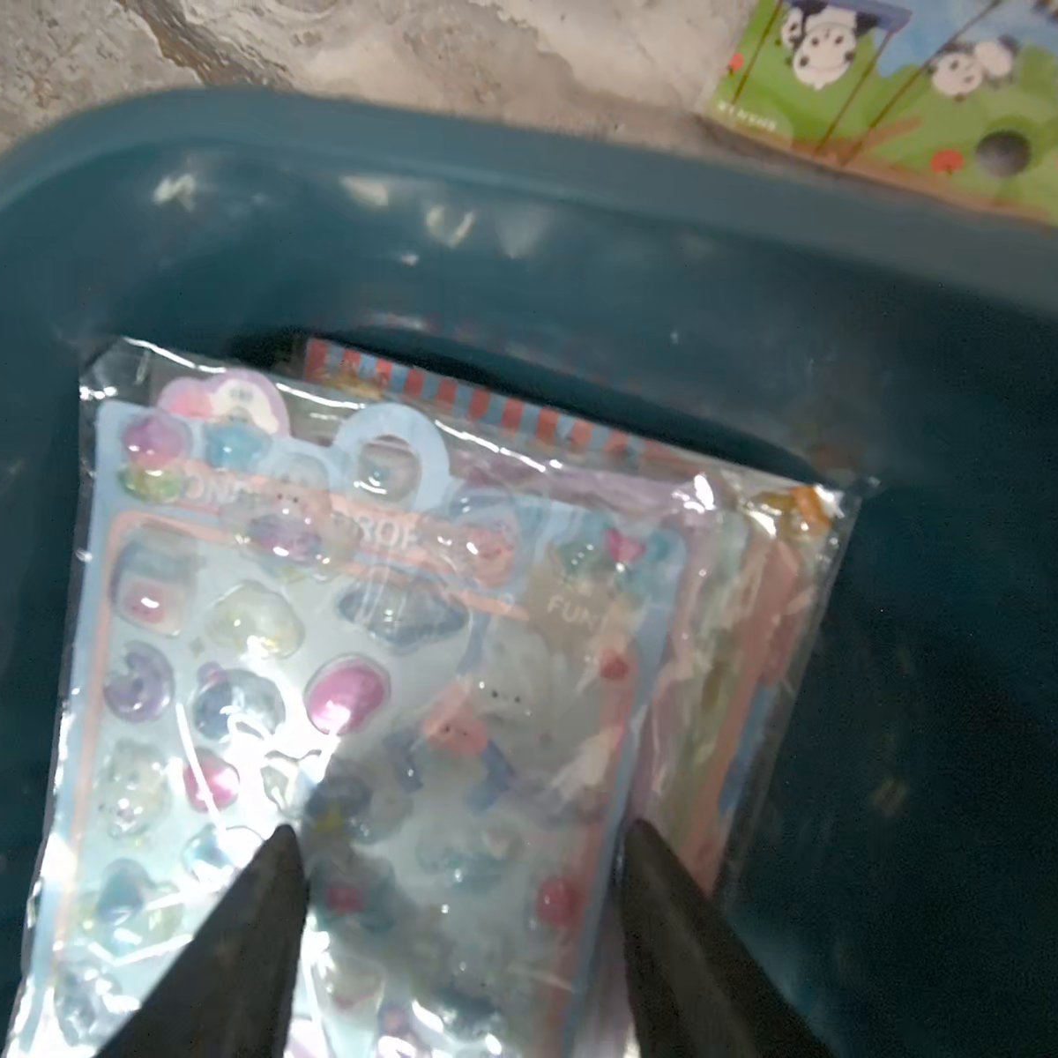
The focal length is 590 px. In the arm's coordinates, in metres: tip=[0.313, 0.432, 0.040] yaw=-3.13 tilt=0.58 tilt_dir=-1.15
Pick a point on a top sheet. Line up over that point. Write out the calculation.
Top sheet: pixel (350, 660)
Going straight down, the gripper lands at: (503, 803)
Error right in the picture ~ -0.017 m
Error up in the picture ~ 0.030 m
Picture right, in the arm's axes = (cos(yaw), sin(yaw)) = (cos(-3.13), sin(-3.13)) = (-1.000, -0.012)
Picture up, in the arm's axes = (-sin(yaw), cos(yaw)) = (0.012, -1.000)
Move = error right * picture right + error up * picture up = -0.017 * (-1.000, -0.012) + 0.030 * (0.012, -1.000) = (0.017, -0.030) m
New position = tip + move = (0.313, 0.432) + (0.017, -0.030) = (0.330, 0.402) m
Distance to move = sqrt(0.017**2 + (-0.030)**2) = 0.034 m
Lined up before the move (within 0.02 m)? 0.034 >= 0.02, so no
